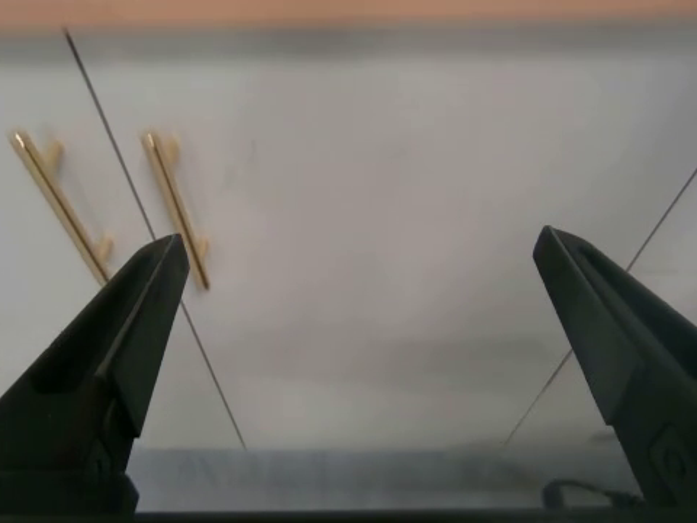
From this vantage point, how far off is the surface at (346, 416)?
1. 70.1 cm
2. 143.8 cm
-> 1
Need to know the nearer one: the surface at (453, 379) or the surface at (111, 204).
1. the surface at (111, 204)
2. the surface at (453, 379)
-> 1
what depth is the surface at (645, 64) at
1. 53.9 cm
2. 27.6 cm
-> 2
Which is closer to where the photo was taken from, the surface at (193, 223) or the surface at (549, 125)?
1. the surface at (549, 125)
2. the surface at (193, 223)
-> 1
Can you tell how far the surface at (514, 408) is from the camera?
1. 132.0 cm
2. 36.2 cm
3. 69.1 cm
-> 3
